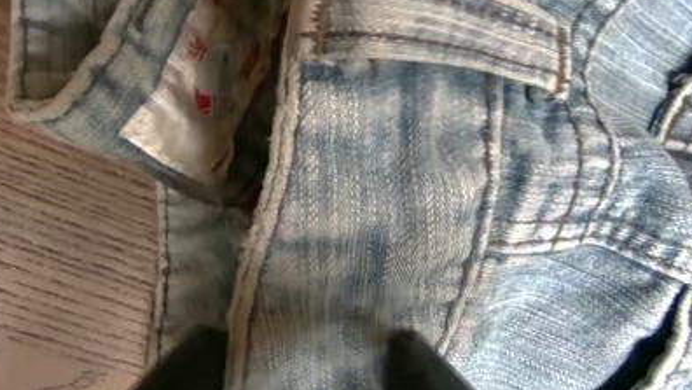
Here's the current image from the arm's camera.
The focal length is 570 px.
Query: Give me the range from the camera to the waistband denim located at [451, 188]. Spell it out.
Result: Eleven centimetres.
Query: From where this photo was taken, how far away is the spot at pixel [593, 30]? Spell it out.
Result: Fourteen centimetres.
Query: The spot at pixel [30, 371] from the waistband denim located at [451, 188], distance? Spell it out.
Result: Thirteen centimetres.
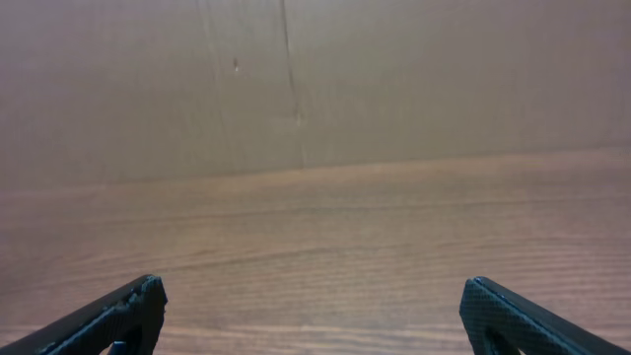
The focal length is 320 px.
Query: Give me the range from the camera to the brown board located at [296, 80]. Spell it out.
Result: Fifty-nine centimetres.
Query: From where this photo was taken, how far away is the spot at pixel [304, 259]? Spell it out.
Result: Forty centimetres.
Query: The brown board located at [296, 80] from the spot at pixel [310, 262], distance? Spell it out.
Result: Thirty-four centimetres.
